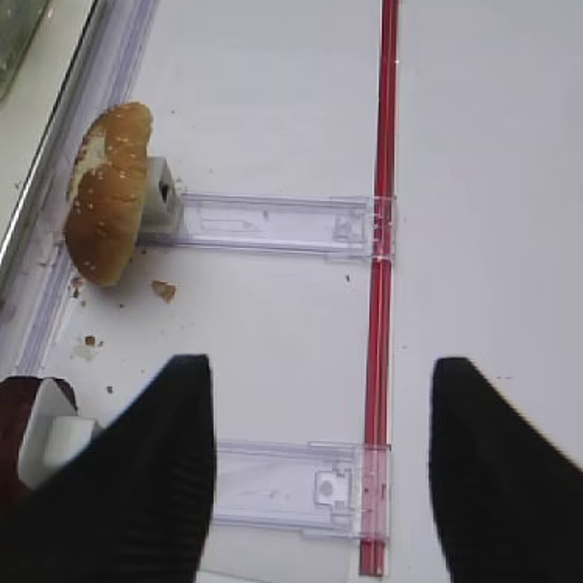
(1) The gripper must shift which way to line up with the torn-patch bun, left or right? Reply in plain English.
Solution: Aligning the TCP with the torn-patch bun requires a shift to the left.
(2) what's the forward distance to the torn-patch bun from the fingertips along the gripper's pointing direction
Report lengths in cm. A rough figure will do. Reply in plain English.
Solution: The forward distance from the fingertips along the gripper's axis to the torn-patch bun is 21 cm.
